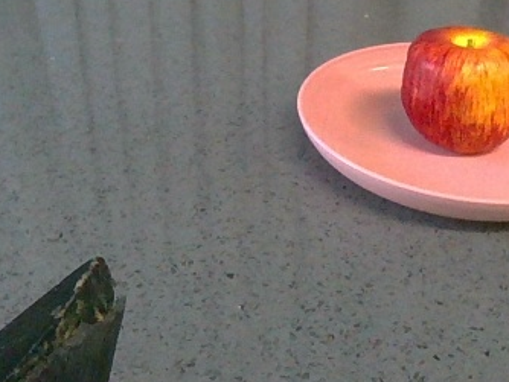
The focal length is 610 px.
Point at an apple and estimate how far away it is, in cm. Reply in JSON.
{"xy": [467, 75], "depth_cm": 31.7}
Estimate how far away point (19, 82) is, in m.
0.440
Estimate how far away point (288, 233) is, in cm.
29.4
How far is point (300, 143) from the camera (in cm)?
36.9
